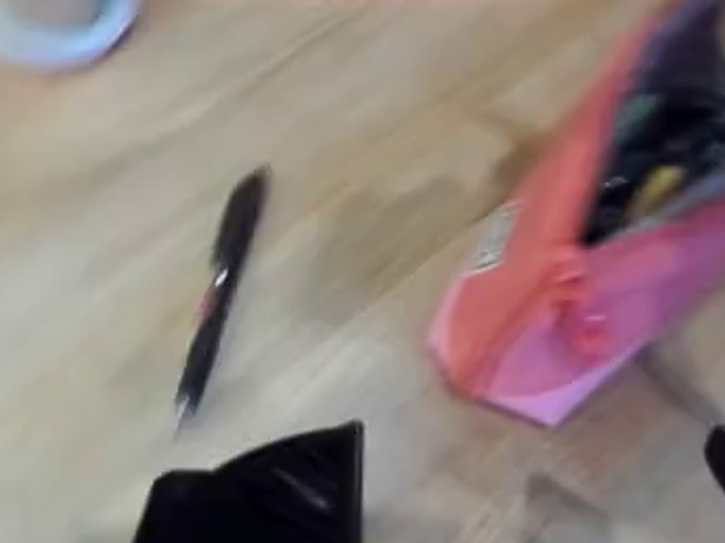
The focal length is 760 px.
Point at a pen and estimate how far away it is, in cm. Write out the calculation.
Pixel: (242, 214)
Edges: (178, 424), (255, 171)
Size in the image = sqrt((255 - 178)^2 + (424 - 171)^2) = 264 px
True size: about 13.3 cm
Depth = focal length * true size / size in the image = 760 * 13.3 / 264 = 38.3 cm
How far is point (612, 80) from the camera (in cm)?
32.8
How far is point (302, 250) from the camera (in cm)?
38.3
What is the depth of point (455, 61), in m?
0.428
